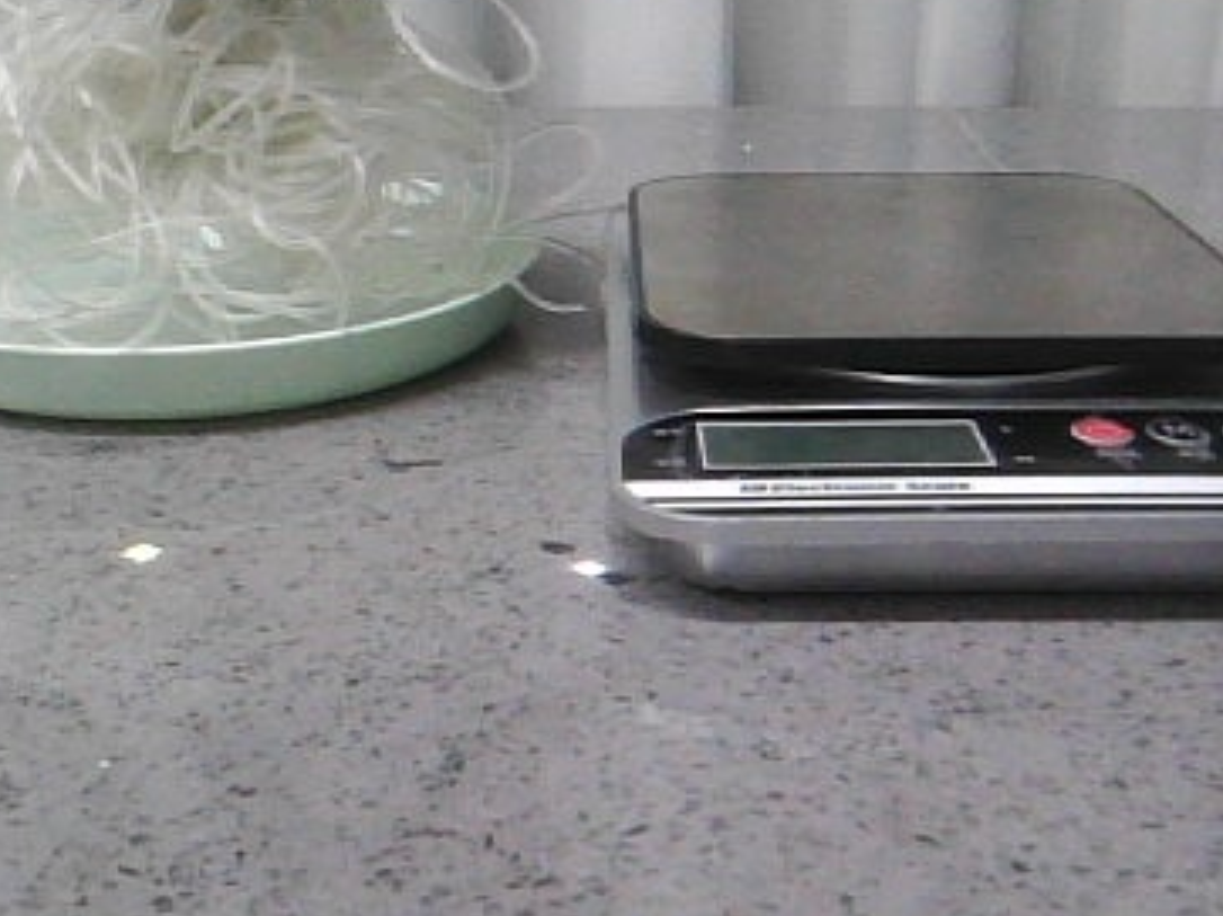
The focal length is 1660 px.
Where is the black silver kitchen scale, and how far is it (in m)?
(924, 376), 0.340 m
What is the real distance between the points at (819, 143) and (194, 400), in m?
0.538
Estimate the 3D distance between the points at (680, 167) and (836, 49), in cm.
11.8
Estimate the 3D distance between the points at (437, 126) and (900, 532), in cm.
16.9
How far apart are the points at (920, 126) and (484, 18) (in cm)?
21.7
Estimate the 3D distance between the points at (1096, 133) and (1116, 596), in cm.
58.3
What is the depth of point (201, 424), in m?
0.377
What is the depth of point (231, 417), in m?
0.378
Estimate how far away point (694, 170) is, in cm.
77.1
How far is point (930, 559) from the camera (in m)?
0.294
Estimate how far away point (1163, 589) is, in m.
0.299
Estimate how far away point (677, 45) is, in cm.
75.2
